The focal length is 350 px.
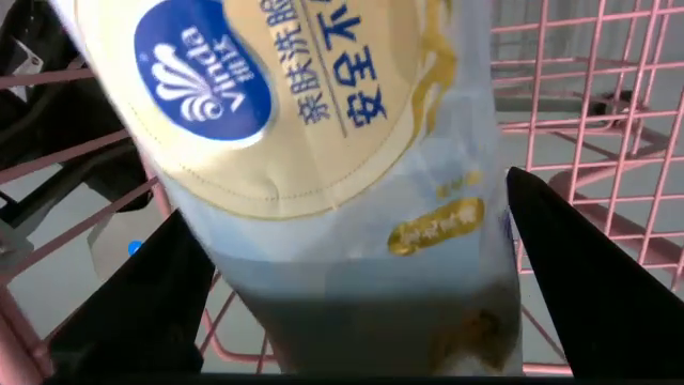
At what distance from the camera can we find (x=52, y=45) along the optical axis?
1.976 ft

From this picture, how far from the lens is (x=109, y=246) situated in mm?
723

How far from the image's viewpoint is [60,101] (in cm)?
61.5

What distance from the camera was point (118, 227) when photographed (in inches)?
27.67

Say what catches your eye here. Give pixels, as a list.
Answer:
- pack (342, 139)

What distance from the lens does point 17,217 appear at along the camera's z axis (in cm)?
55.7
